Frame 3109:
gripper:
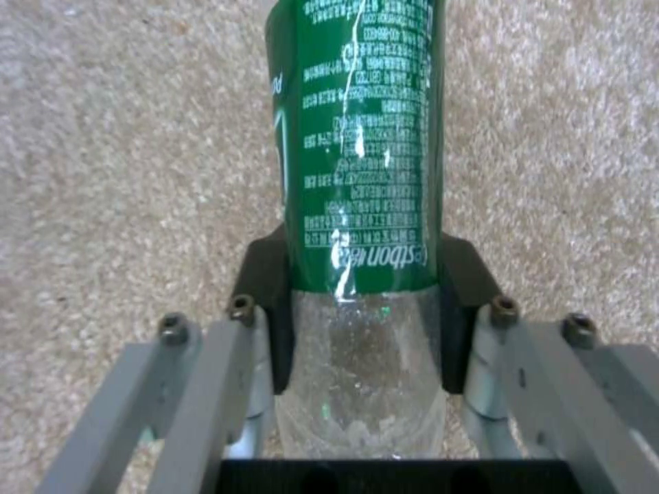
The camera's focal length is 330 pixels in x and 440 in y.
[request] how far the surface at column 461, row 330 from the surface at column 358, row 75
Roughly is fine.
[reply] My estimate is 56 mm.
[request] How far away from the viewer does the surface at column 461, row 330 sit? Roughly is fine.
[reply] The surface at column 461, row 330 sits about 86 mm away.
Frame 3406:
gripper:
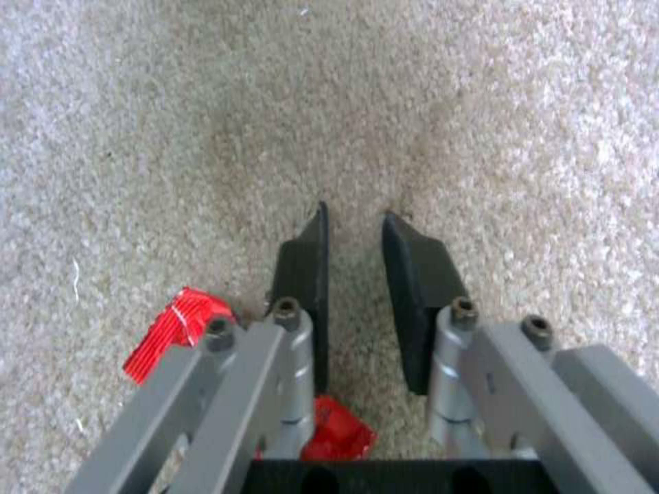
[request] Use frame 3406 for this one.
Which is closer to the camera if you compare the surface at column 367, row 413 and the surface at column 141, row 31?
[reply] Closer: the surface at column 367, row 413
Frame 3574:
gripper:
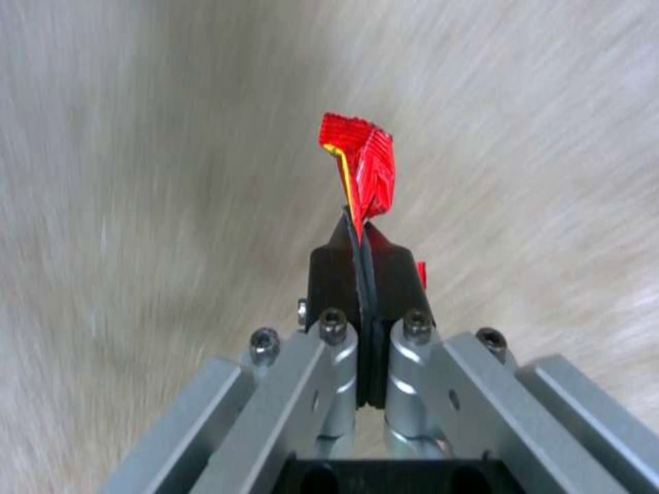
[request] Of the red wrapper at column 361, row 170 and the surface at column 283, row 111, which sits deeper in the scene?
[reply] The surface at column 283, row 111.
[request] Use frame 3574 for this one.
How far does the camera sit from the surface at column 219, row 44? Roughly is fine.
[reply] Its depth is about 263 mm.
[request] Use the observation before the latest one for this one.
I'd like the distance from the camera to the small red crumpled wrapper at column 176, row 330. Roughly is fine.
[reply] Depth: 110 mm.
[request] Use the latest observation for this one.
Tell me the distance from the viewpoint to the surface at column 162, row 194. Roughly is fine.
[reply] About 236 mm from the camera.
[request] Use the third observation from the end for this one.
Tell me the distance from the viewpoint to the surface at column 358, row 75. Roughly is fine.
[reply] Roughly 85 mm.
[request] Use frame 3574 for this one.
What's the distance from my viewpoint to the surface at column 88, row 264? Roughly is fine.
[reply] About 223 mm.
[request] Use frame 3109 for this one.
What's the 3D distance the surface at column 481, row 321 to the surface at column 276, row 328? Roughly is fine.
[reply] Looks like 52 mm.
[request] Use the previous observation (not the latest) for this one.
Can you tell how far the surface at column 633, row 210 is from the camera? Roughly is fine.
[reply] Maybe 122 mm.
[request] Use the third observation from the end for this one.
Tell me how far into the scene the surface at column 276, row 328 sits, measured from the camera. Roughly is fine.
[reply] 88 mm from the camera.
